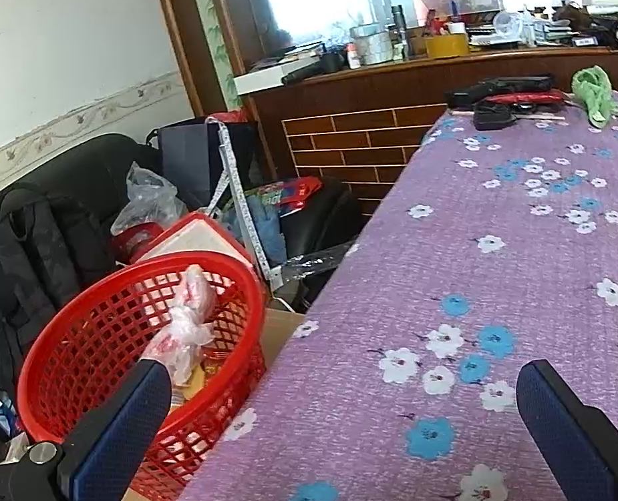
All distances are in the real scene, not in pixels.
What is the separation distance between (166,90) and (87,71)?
0.377 meters

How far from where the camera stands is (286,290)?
0.859 metres

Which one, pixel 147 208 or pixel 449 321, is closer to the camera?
pixel 449 321

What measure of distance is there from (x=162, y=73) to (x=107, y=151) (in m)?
0.566

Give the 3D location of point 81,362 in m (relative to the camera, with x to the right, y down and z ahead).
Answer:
(-0.205, 0.100, 0.318)

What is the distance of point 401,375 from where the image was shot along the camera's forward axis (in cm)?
22.2

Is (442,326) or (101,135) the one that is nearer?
(442,326)

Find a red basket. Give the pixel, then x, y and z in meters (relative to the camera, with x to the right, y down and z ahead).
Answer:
(79, 347), at (-0.205, 0.086, 0.316)

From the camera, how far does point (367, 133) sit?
3.539ft

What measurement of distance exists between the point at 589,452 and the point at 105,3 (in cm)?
176.1

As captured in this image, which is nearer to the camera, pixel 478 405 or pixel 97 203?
pixel 478 405

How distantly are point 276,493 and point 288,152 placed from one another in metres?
1.202

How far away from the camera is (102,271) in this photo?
2.553 feet

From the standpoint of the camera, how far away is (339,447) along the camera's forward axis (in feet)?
0.619

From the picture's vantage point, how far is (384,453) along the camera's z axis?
18.0 cm

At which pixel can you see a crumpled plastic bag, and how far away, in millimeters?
[186, 327], 305 millimeters

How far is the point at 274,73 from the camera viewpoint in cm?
109.0

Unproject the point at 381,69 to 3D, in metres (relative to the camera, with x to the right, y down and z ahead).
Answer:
(0.174, -0.453, 0.946)

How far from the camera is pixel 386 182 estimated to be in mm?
1124
